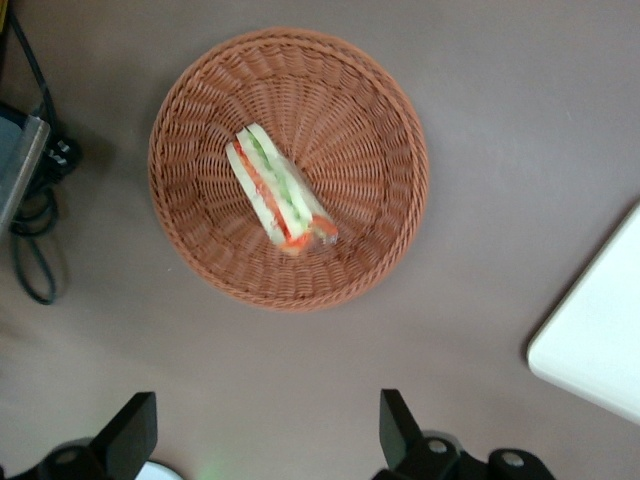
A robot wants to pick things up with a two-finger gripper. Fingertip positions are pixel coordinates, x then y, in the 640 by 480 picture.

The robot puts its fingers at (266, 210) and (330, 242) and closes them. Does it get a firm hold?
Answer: No

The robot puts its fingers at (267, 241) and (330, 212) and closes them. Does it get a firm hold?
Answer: Yes

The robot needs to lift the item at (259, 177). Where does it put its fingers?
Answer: [[255, 224], [306, 176]]

